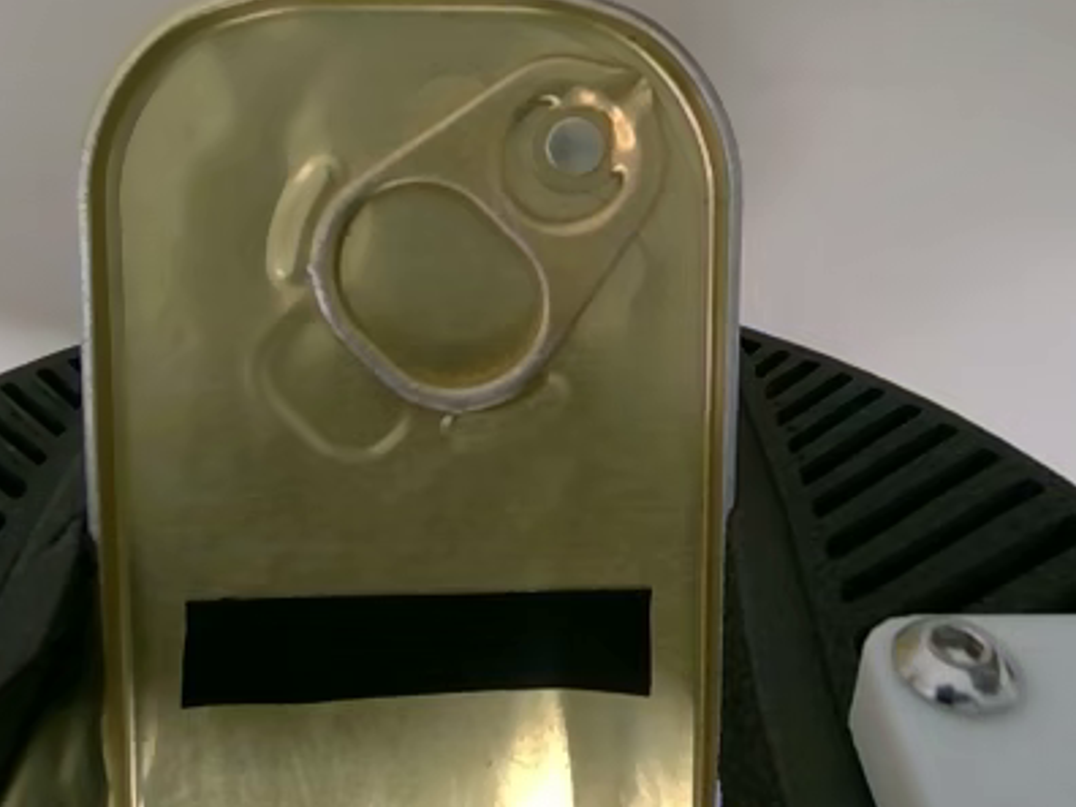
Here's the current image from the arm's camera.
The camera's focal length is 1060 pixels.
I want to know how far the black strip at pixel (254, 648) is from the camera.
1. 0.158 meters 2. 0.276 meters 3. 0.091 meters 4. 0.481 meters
3
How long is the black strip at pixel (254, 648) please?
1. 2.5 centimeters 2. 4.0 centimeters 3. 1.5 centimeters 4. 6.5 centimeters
2
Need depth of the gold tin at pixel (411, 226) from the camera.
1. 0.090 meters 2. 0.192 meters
1
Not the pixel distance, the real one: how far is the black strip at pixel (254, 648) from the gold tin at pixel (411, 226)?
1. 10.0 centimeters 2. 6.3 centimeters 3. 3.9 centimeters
3
